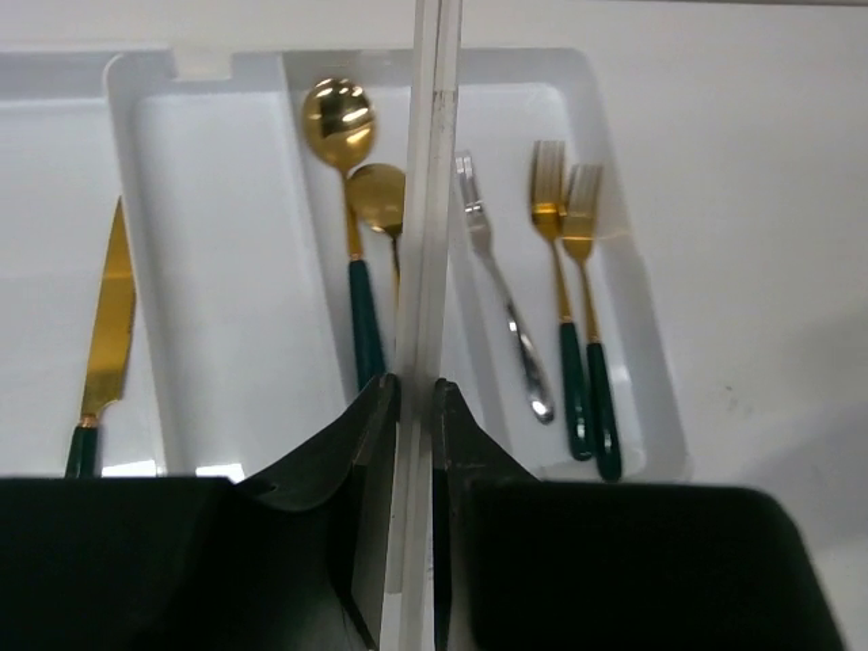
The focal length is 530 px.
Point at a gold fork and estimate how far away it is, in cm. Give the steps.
Location: (547, 182)
Edge pixels: (543, 141), (575, 458)
Size in pixels = √((575 − 543)² + (458 − 141)²) = 319 px
True size ≈ 19.6 cm
Distance = focal length × true size / size in pixels = 530 × 19.6 / 319 = 32.6 cm
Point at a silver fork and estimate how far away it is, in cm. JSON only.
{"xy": [537, 387], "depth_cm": 31.3}
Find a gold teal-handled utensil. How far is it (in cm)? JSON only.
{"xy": [115, 308], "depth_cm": 25.8}
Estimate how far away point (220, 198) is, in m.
0.28
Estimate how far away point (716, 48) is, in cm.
39.5
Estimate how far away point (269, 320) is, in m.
0.28
